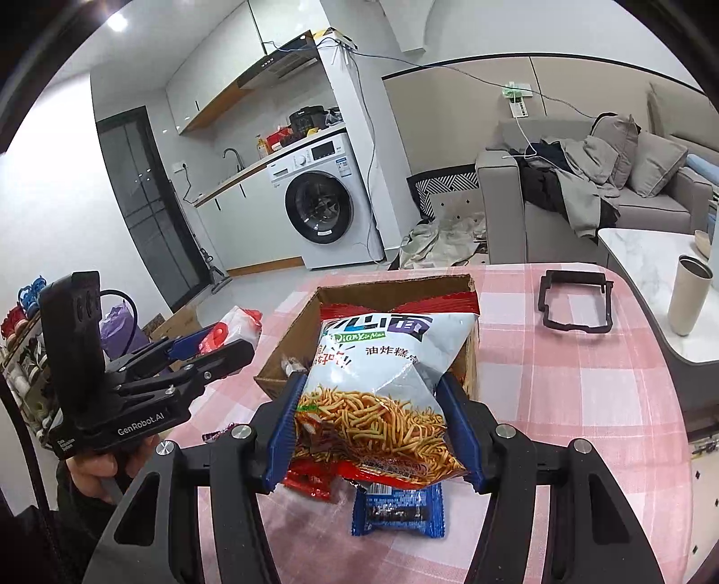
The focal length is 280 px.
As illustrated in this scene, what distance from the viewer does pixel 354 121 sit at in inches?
49.69

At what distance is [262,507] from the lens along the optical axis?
21.9cm

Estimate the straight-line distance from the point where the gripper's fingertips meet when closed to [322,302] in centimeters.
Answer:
23.7

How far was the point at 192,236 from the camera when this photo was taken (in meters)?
2.279

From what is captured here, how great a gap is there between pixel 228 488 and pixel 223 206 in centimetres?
262.8

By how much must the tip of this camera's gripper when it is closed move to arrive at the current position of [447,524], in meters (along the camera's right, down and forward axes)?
(0.061, 0.138, 0.040)

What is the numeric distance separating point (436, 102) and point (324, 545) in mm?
2145

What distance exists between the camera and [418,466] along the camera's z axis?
8.0cm

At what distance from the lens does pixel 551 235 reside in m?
1.023

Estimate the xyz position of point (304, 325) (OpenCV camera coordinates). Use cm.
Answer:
(-8.0, 1.7, 31.8)

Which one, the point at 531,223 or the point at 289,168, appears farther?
the point at 289,168

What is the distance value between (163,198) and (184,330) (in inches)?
64.47

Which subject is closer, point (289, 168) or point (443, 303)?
point (443, 303)

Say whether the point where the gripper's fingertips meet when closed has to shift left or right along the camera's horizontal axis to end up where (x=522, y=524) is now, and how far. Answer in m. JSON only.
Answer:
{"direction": "right", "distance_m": 0.031}

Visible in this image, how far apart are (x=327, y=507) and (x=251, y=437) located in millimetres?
204

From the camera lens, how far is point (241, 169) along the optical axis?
2374 mm

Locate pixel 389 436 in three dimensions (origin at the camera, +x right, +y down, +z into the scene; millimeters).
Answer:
(5, 38, 78)

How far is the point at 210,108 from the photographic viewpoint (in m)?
1.708

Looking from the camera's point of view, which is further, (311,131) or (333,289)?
(311,131)

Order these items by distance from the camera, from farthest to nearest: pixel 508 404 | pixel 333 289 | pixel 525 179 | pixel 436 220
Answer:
pixel 436 220 > pixel 525 179 > pixel 333 289 > pixel 508 404

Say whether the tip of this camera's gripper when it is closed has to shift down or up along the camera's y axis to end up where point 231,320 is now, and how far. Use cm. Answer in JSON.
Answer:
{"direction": "up", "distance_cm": 3.0}

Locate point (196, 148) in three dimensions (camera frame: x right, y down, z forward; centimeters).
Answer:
(-186.8, -173.3, 211.6)

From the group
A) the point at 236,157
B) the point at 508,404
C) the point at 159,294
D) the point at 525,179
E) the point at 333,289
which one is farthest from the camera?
the point at 236,157

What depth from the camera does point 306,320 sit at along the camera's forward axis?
0.323 metres

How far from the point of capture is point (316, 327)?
1.106 ft

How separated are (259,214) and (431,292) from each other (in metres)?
2.103

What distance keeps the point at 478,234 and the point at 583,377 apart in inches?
62.59
